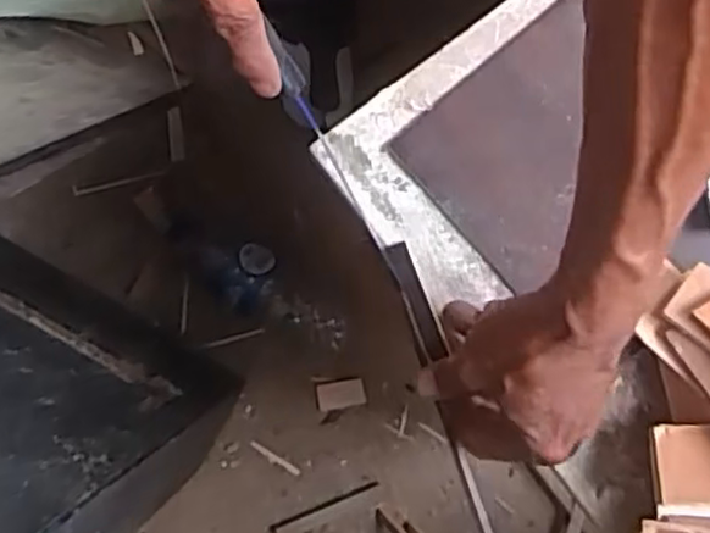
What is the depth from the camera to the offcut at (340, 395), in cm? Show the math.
Edge pixels: (316, 399), (365, 390)
Physical span across the view: about 6.0 cm
Span in pixels = sqrt((365 - 316)^2 + (399 - 390)^2) = 50 px
Focal length: about 840 px
Distance from the camera = focal length * physical span / span in pixels = 840 * 6.0 / 50 = 100.8 cm
